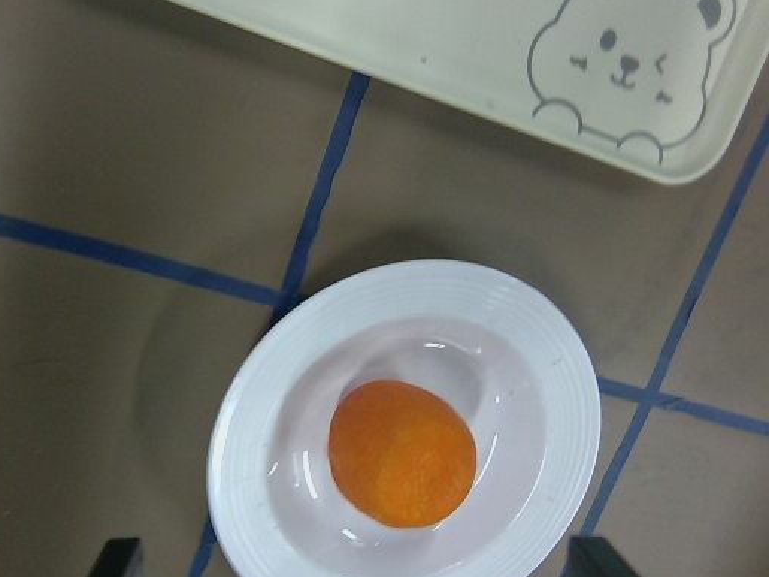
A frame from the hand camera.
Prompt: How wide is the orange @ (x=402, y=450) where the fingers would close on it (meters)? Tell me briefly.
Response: Around 0.076 meters across.

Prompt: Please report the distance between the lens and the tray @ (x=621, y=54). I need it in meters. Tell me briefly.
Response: About 0.365 meters from the camera.

